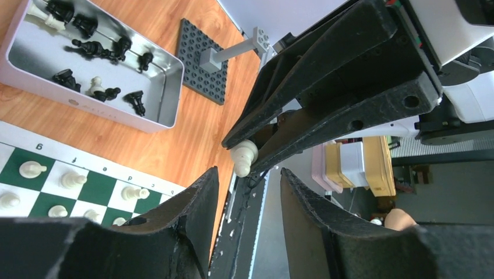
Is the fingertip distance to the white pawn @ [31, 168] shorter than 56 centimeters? Yes
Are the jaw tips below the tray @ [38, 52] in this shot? Yes.
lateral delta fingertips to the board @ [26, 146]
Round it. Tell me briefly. It comes to 24 centimeters left.
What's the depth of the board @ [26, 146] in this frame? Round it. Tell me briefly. Close to 26 centimeters.
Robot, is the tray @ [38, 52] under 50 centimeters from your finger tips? Yes
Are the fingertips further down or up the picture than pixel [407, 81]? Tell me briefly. In the picture, the fingertips appear further down.
